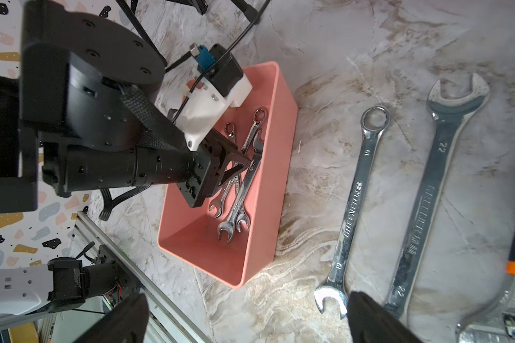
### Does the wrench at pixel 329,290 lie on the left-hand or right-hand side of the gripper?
right

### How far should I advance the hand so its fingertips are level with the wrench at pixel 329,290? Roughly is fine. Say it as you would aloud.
ten centimetres

